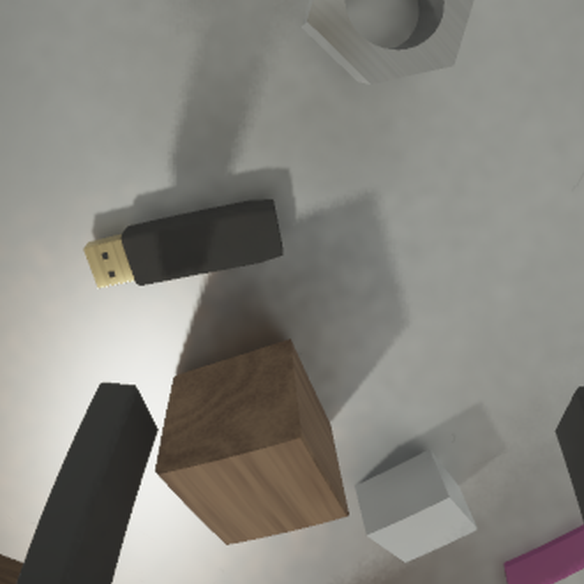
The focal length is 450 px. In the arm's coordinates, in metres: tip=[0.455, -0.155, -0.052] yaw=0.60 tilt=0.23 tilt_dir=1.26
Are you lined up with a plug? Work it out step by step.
Plug: at (187, 244)
Spot straight below the gripper: (329, 311)
Gap right in the picture ≈ -0.035 m
Gap up in the picture ≈ 0.027 m
Picture right, in the arm's axes = (cos(yaw), sin(yaw)) = (cos(0.60), sin(0.60)) = (0.825, 0.565)
Picture up, in the arm's axes = (-sin(yaw), cos(yaw)) = (-0.565, 0.825)
Move = gap right × picture right + gap up × picture up = -0.035 × (0.825, 0.565) + 0.027 × (-0.565, 0.825) = (-0.044, 0.002) m
Goal = tip + move = (0.455, -0.155) + (-0.044, 0.002) = (0.411, -0.153) m
Distance to move = √((-0.044)² + 0.002²) = 0.044 m
Lined up (within 0.02 m)? 0.044 ≥ 0.02, so no
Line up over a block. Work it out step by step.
Block: at (413, 509)
Spot straight below the gripper: (329, 311)
Gap right in the picture ≈ 0.025 m
Gap up in the picture ≈ -0.074 m
Picture right, in the arm's axes = (cos(yaw), sin(yaw)) = (cos(0.60), sin(0.60)) = (0.825, 0.565)
Picture up, in the arm's axes = (-sin(yaw), cos(yaw)) = (-0.565, 0.825)
Move = gap right × picture right + gap up × picture up = 0.025 × (0.825, 0.565) + (-0.074) × (-0.565, 0.825) = (0.062, -0.047) m
Goal = tip + move = (0.455, -0.155) + (0.062, -0.047) = (0.517, -0.202) m
Distance to move = √(0.062² + (-0.047)²) = 0.078 m
Lined up to begin with (within 0.02 m)? 0.078 ≥ 0.02, so no
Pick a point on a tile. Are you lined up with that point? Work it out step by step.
Tile: at (547, 563)
Spot straight below the gripper: (329, 311)
Gap right in the picture ≈ 0.145 m
Gap up in the picture ≈ -0.229 m
Picture right, in the arm's axes = (cos(yaw), sin(yaw)) = (cos(0.60), sin(0.60)) = (0.825, 0.565)
Picture up, in the arm's axes = (-sin(yaw), cos(yaw)) = (-0.565, 0.825)
Move = gap right × picture right + gap up × picture up = 0.145 × (0.825, 0.565) + (-0.229) × (-0.565, 0.825) = (0.249, -0.107) m
Goal = tip + move = (0.455, -0.155) + (0.249, -0.107) = (0.704, -0.262) m
Distance to move = √(0.249² + (-0.107)²) = 0.271 m
Lined up (within 0.02 m)? 0.271 ≥ 0.02, so no
